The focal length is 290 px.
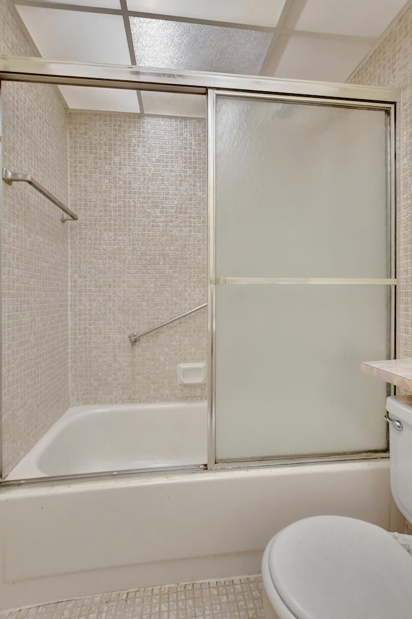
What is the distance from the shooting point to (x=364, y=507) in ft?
4.06

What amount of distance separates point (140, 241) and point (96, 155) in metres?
0.63

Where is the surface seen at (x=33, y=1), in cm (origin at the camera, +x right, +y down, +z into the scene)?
(-69, -124, 117)

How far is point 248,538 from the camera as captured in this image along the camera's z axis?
46.3 inches

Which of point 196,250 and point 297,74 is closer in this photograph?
point 297,74

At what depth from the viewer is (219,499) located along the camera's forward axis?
1.16 meters

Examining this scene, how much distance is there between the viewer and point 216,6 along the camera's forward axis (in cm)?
120

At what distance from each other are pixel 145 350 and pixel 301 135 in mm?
1558

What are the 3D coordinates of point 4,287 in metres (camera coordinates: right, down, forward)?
(-0.82, -0.09, 1.19)

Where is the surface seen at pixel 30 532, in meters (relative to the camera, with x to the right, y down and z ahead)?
(-0.65, 0.82, 1.08)

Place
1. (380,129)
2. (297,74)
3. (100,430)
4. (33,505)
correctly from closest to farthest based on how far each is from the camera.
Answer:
(33,505)
(380,129)
(297,74)
(100,430)

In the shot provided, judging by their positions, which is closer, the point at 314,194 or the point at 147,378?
the point at 314,194

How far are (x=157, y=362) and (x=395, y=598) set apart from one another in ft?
5.32

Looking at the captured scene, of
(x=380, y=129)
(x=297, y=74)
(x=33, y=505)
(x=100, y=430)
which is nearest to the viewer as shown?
(x=33, y=505)

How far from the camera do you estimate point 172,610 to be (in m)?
1.07

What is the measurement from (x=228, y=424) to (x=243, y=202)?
93cm

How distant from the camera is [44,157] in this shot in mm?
1563

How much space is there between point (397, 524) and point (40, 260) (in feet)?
6.79

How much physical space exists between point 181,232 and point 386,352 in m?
1.44

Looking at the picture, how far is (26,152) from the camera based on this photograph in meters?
1.37

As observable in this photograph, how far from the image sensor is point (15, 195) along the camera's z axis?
1258mm

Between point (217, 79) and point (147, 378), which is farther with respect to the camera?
point (147, 378)

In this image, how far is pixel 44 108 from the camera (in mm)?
1558
